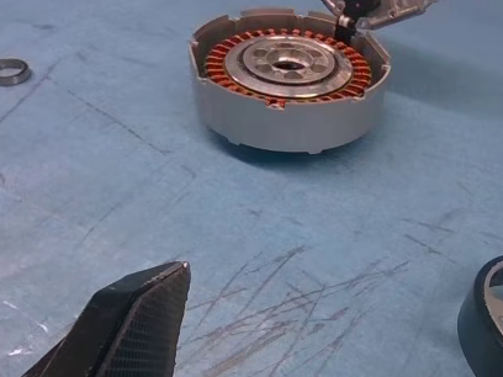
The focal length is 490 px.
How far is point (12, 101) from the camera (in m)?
0.243
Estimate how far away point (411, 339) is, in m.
0.164
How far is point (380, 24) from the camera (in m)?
0.253
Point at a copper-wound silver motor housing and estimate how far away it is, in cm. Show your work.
Location: (281, 86)
Edges: (193, 68), (384, 92)
Apparent size = √((384 − 193)² + (92 − 68)²) = 193 px
Actual size ≈ 9.1 cm
Depth = focal length × actual size / apparent size = 490 × 9.1 / 193 = 23.1 cm
